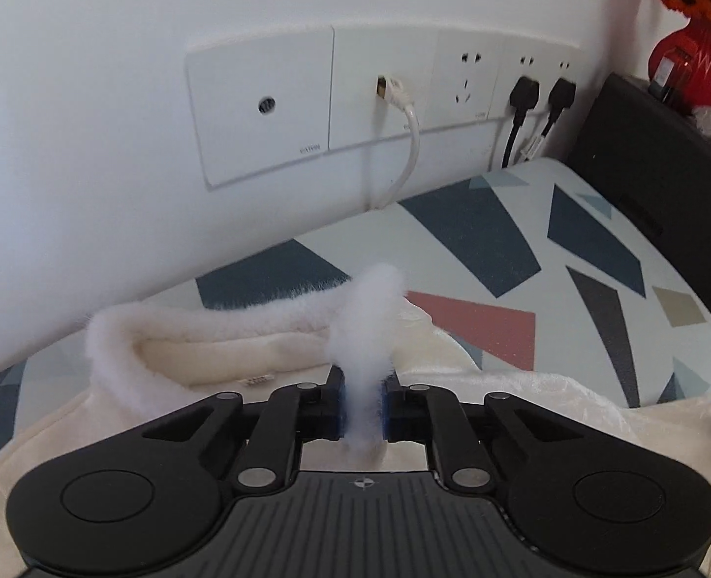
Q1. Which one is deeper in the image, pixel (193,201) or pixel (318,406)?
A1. Pixel (193,201).

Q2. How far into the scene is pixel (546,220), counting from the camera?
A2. 32.4cm.

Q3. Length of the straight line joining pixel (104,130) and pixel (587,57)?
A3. 53.9cm.

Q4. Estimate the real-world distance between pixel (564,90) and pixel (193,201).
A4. 42.9cm.

